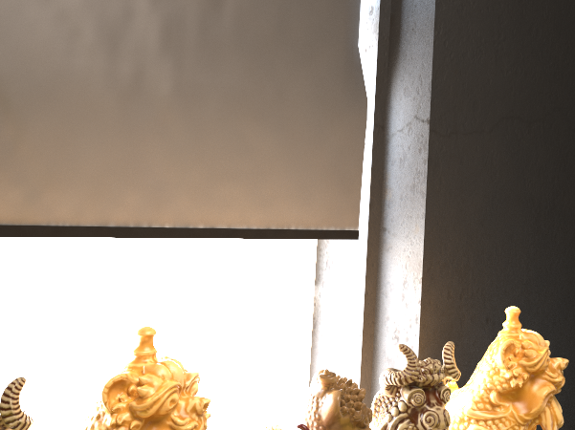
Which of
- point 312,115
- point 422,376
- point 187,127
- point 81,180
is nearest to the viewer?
point 422,376

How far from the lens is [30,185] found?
2178mm

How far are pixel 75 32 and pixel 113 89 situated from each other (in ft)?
0.59

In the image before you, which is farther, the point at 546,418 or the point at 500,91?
the point at 500,91

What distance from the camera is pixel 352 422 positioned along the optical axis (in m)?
1.96

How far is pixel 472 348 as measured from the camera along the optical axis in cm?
279

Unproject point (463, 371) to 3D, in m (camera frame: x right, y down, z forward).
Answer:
(0.56, 0.49, 2.78)

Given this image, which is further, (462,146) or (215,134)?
(462,146)

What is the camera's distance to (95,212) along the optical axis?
2283mm

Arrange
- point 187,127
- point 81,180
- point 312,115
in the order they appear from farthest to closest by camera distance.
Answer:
point 312,115
point 187,127
point 81,180

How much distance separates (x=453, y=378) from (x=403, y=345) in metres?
0.16

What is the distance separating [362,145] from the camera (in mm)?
2755

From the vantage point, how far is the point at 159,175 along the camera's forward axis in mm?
2372

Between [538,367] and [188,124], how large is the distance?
1.14m

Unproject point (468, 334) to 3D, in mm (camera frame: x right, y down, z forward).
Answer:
(580, 381, 2778)

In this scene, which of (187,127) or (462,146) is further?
(462,146)

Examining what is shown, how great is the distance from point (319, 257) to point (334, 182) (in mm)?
402

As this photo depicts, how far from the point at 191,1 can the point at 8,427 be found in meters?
1.31

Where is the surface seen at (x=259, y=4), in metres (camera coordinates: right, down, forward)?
(-0.08, -0.64, 2.51)

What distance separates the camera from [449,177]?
269 cm

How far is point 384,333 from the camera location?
2799 mm

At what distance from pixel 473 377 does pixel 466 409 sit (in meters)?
0.11

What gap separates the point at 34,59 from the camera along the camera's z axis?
7.05ft
